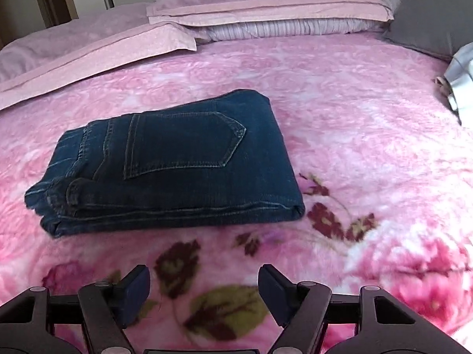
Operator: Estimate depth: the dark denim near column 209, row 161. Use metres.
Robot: About 0.328 m.
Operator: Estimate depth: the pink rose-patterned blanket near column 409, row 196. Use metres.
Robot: About 0.272 m.
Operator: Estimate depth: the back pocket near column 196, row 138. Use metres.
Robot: About 0.352 m.
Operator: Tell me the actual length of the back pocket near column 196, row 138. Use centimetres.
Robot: About 14.6 cm.
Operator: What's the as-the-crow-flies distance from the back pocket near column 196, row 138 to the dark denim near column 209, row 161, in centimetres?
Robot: About 4.2 cm.
